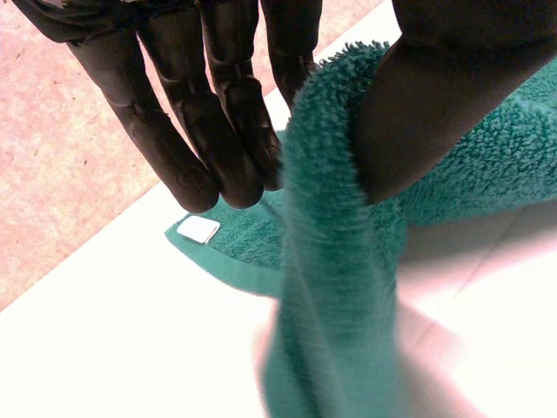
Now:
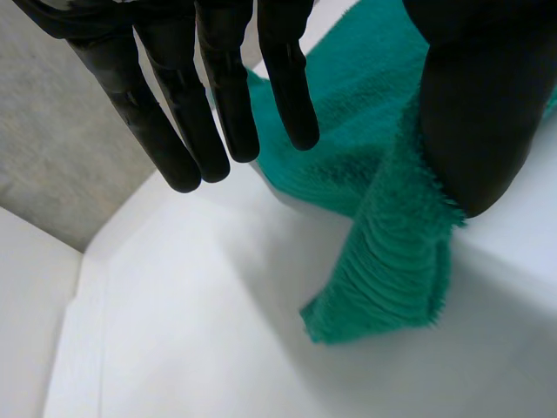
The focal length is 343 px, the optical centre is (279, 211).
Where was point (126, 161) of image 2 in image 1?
[10, 268]
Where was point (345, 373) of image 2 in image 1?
out of view
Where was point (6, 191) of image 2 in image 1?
out of view
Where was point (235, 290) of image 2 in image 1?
out of view
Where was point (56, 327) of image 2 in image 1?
out of view
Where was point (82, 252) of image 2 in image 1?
out of view
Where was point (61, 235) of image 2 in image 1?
out of view
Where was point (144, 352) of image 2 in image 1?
out of view
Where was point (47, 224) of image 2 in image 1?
out of view
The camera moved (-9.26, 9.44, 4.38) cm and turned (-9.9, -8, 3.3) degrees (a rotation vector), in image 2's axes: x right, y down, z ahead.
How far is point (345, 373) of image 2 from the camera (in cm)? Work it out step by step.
In image 1: out of view, so can't triangulate
Depth by eye ≈ 13.8 cm
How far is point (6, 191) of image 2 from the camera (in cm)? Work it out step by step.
In image 1: out of view, so can't triangulate
Depth by eye ≈ 49.6 cm
